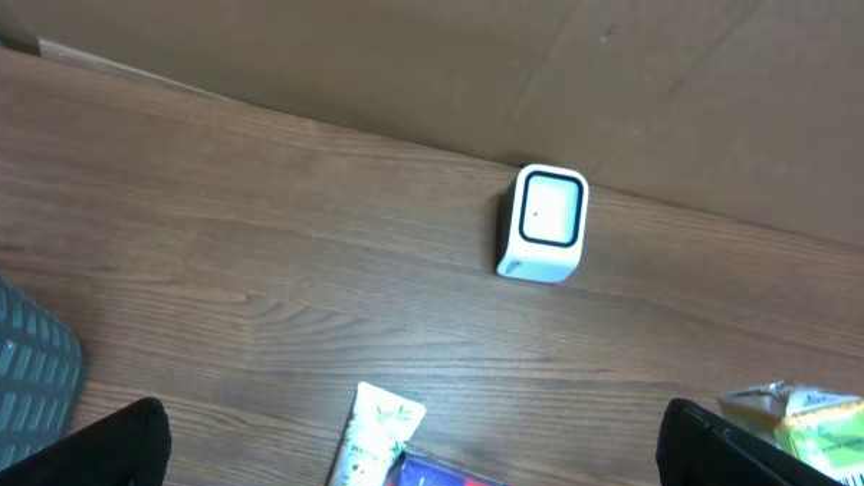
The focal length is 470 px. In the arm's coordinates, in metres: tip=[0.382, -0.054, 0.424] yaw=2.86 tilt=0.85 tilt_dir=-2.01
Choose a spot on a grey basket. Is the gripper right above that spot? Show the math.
Grey basket: at (12, 350)
Where the gripper would land: (330, 441)
Gap right in the picture: about -0.237 m
Gap up in the picture: about 0.055 m
Picture right, in the arm's axes = (cos(yaw), sin(yaw)) = (cos(2.86), sin(2.86)) = (-0.961, 0.278)
Picture up, in the arm's axes = (-sin(yaw), cos(yaw)) = (-0.278, -0.961)
Move = gap right * picture right + gap up * picture up = -0.237 * (-0.961, 0.278) + 0.055 * (-0.278, -0.961) = (0.212, -0.119) m
Target = tip + move = (0.382, -0.054) + (0.212, -0.119) = (0.594, -0.173) m
Distance to move = sqrt(0.212^2 + (-0.119)^2) = 0.243 m
Lined up (within 0.02 m)? 0.243 >= 0.02, so no
